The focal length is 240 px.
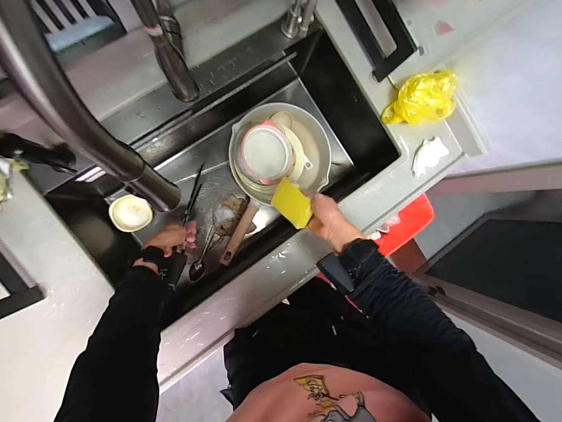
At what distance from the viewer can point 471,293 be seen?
1.244 meters

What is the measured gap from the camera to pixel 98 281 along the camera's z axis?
19.35 inches

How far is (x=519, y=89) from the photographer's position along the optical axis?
48.2 cm

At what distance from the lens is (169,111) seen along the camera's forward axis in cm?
55.3

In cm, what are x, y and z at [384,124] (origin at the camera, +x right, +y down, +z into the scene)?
(24.8, -20.8, 58.7)

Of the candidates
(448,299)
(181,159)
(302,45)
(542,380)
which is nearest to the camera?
(302,45)

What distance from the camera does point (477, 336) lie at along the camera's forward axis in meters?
1.127

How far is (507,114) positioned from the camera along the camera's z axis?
0.517m

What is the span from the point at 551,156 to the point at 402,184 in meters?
0.264

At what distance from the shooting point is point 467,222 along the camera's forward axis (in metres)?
1.537

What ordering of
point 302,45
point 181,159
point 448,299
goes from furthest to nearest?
1. point 448,299
2. point 181,159
3. point 302,45

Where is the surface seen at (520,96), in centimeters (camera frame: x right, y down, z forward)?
(47.4, -22.6, 48.5)

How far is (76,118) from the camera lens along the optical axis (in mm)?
148

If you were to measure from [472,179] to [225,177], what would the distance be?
1459 mm

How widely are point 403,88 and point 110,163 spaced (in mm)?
569

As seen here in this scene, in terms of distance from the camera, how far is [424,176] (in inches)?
23.31

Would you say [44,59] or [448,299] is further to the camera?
[448,299]

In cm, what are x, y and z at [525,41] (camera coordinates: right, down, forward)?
(44.2, -30.5, 44.2)

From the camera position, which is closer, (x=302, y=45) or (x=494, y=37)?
(x=494, y=37)

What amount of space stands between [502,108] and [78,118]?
2.358 feet

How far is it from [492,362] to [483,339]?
0.295 ft

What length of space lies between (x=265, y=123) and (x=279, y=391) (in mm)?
576

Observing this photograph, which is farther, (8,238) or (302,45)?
(302,45)
